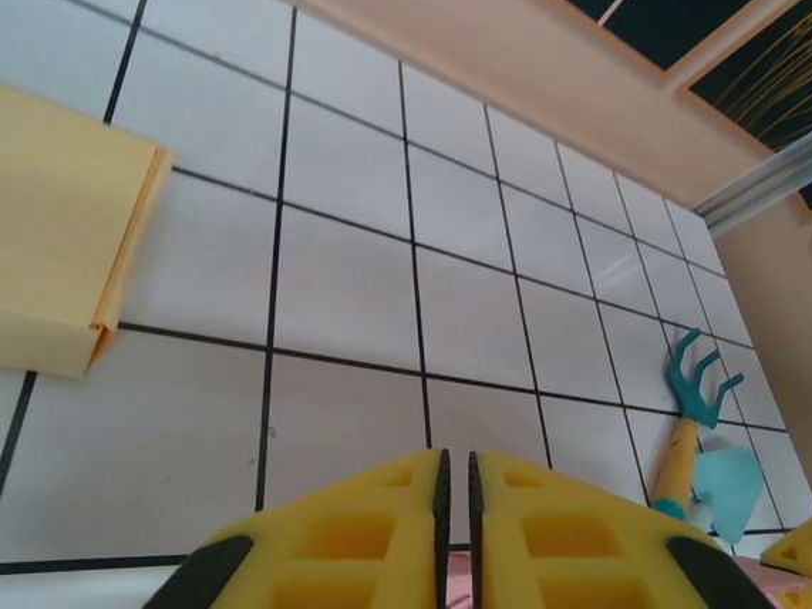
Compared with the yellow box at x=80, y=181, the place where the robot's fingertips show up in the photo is lower.
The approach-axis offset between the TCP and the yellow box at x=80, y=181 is 0.161 m.
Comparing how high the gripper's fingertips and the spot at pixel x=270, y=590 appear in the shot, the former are higher.
